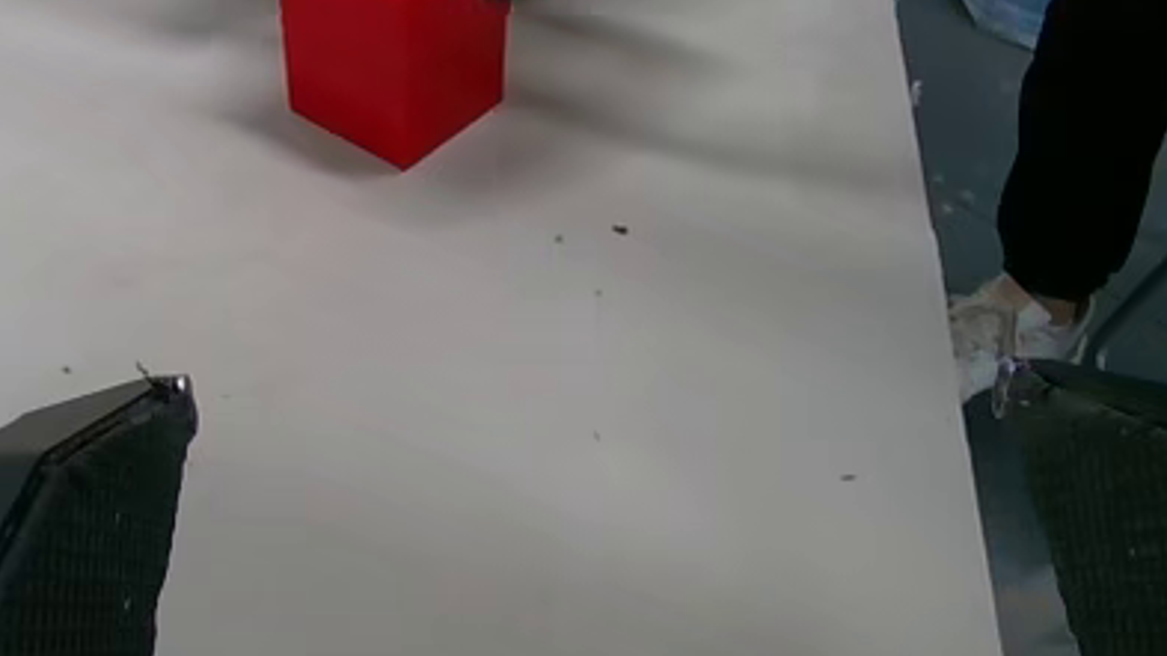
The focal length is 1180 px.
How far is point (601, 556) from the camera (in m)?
0.163
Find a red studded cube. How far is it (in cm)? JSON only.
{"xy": [393, 28], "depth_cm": 20.3}
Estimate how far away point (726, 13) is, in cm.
27.3
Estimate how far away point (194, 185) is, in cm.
21.9
